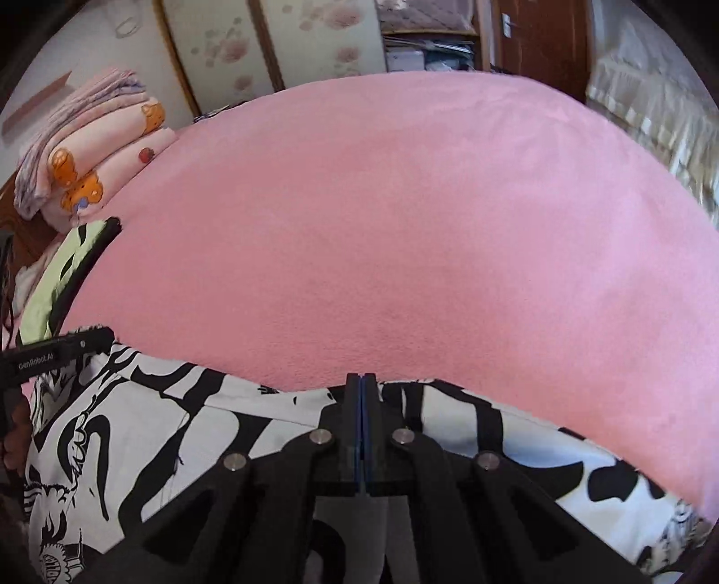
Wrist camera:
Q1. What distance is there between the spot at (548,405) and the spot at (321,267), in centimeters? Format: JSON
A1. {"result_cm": 15.1}

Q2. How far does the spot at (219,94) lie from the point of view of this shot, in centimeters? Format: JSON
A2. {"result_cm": 139.9}

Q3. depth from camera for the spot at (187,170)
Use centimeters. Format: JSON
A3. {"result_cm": 43.6}

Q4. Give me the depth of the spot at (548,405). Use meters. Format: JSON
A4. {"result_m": 0.097}

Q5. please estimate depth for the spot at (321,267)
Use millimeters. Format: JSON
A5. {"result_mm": 173}

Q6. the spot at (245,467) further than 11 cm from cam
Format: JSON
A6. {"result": false}

